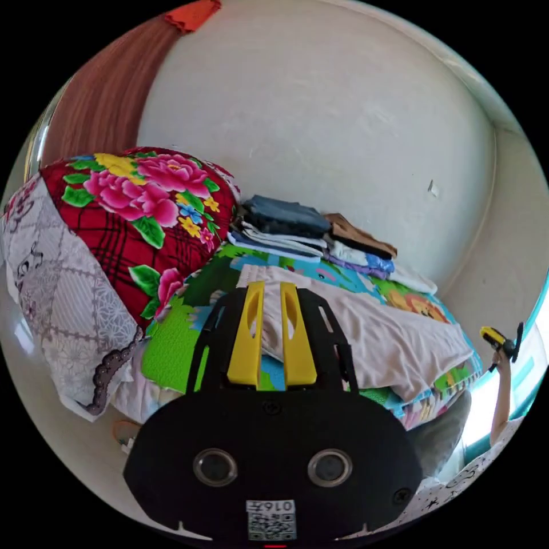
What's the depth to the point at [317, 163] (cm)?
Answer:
80.7
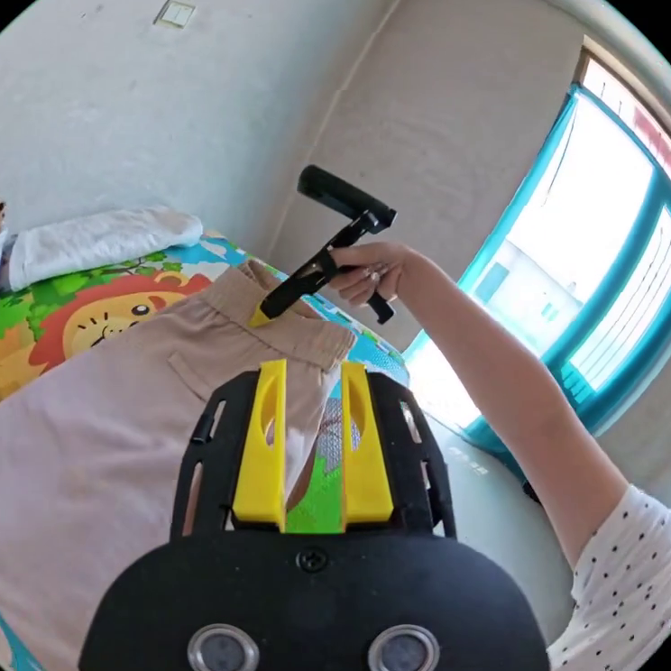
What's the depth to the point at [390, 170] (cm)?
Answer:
120.4
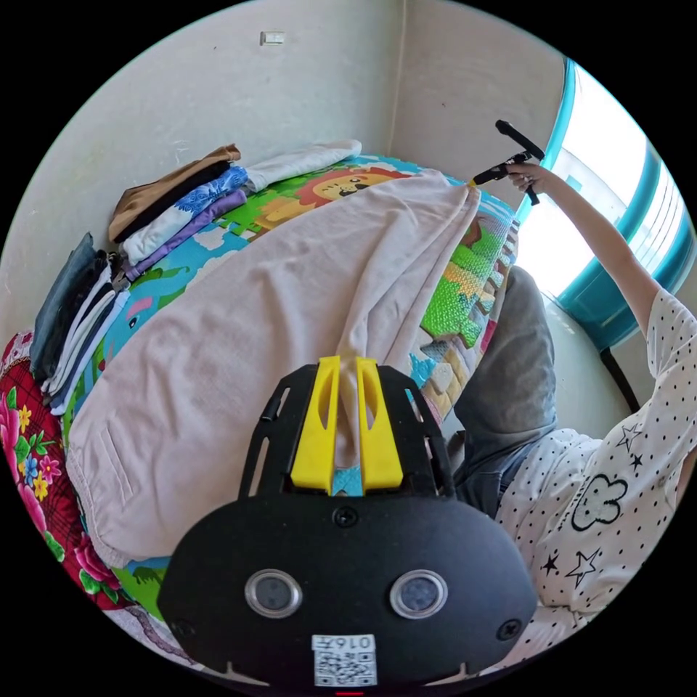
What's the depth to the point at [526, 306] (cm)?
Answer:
34.3
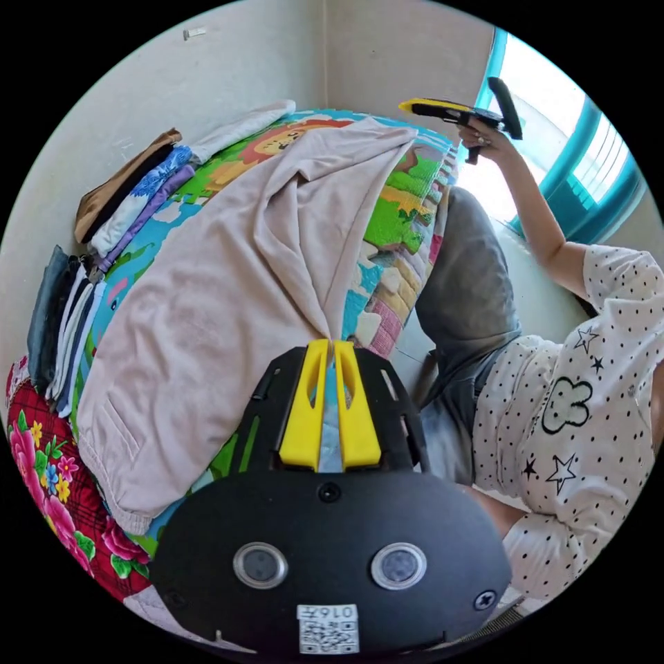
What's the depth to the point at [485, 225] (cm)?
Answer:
33.4
